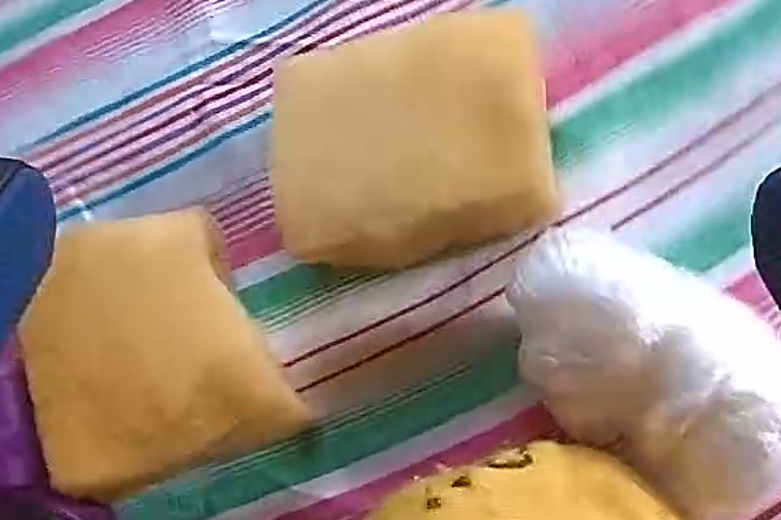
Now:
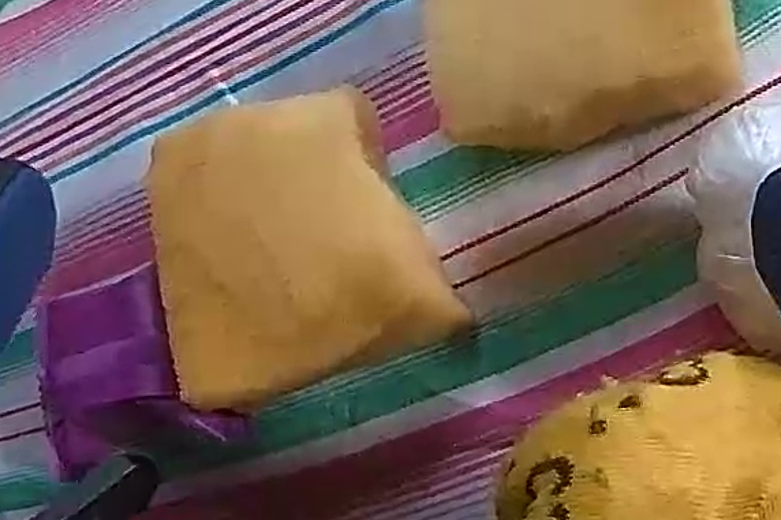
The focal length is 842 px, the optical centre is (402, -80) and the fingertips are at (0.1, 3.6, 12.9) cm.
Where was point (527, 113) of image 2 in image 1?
[363, 234]
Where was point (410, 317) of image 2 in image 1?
[258, 417]
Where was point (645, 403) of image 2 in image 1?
[476, 483]
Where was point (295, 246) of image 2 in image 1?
[154, 349]
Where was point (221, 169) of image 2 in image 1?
[85, 277]
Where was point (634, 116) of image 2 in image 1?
[460, 238]
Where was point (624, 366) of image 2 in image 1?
[455, 458]
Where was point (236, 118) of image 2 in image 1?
[98, 230]
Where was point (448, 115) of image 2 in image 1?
[290, 235]
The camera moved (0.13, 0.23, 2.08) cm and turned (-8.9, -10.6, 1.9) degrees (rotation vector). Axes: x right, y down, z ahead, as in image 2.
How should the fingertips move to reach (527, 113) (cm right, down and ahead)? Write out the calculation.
Same point in image 1: (363, 234)
Lens distortion: too large to triangulate
Estimated depth ~ 17.0 cm
Right of the camera = (x - centre x) * depth / focal length = (527 - 402) * 17.0 / 842 = 2.5 cm
Down from the camera = (y - centre y) * depth / focal length = (113 - (-80)) * 17.0 / 842 = 3.9 cm
From the fingertips = (right, down, depth) - fingertips = (2.5, 3.9, 17.0) - (0.1, 3.6, 12.9) = (2.4, 0.3, 4.1) cm
Is that point where the fingertips would close? no
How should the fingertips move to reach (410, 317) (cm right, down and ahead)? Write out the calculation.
Same point in image 1: (258, 417)
Lens distortion: too large to triangulate
Estimated depth ~ 15.5 cm
Right of the camera ~ 0.2 cm
Down from the camera ~ 7.9 cm
From the fingertips = (right, down, depth) - fingertips = (0.2, 7.9, 15.5) - (0.1, 3.6, 12.9) = (0.1, 4.3, 2.6) cm
Is that point where the fingertips would close? no
